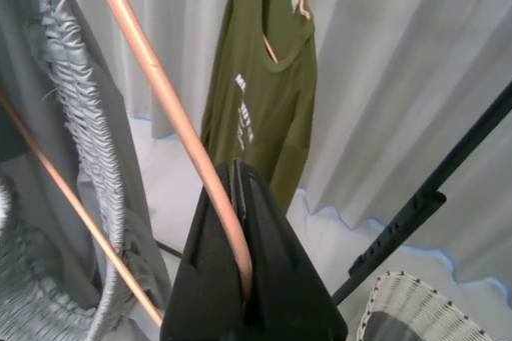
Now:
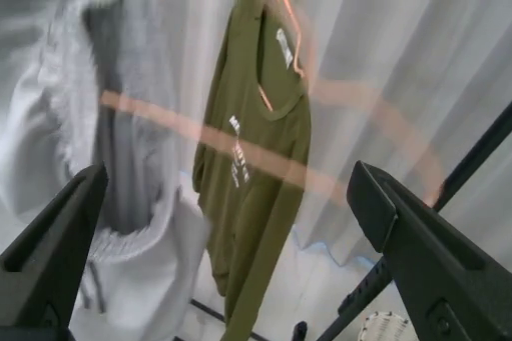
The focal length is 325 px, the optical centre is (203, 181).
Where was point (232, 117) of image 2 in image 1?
[238, 76]
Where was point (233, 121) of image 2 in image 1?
[239, 80]
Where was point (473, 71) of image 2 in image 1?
[499, 16]
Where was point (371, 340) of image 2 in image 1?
[382, 299]
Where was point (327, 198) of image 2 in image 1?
[336, 162]
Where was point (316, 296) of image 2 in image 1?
[326, 259]
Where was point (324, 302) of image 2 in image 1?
[334, 264]
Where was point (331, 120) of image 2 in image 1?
[341, 79]
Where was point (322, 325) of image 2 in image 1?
[333, 286]
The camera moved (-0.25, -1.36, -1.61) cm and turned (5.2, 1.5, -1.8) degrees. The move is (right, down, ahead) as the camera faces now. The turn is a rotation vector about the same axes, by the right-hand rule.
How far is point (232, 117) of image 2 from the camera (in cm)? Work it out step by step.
In image 1: (238, 76)
Lens distortion: small
Without the rotation = (238, 76) rotated by (-5.2, -1.5, 1.8) degrees = (231, 109)
Shift in y = 109 - 117 = -8 px, too small to triangulate
Estimated depth ≈ 61.2 cm
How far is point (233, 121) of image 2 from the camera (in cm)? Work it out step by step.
In image 1: (239, 80)
Lens distortion: small
Without the rotation = (239, 80) rotated by (-5.2, -1.5, 1.8) degrees = (232, 113)
Shift in y = 113 - 121 = -8 px, too small to triangulate
Estimated depth ≈ 61.3 cm
